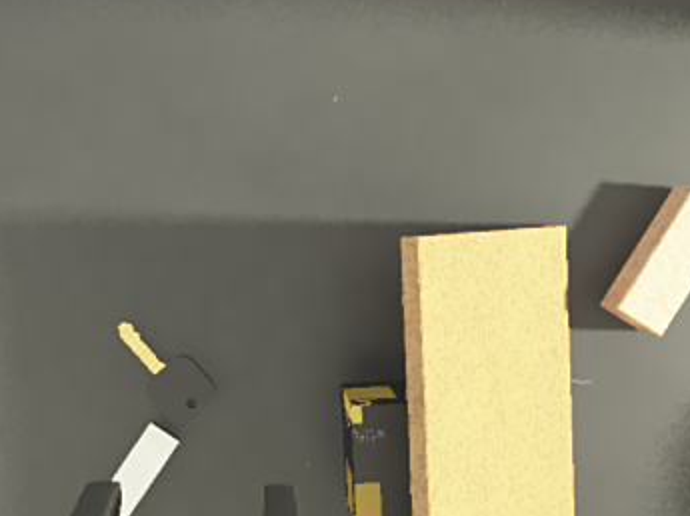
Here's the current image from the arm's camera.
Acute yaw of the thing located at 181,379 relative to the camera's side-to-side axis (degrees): 49 degrees
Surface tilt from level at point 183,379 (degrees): 0 degrees
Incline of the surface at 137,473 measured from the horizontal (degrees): 0 degrees
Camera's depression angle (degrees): 85 degrees
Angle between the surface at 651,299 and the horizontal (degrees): 0 degrees
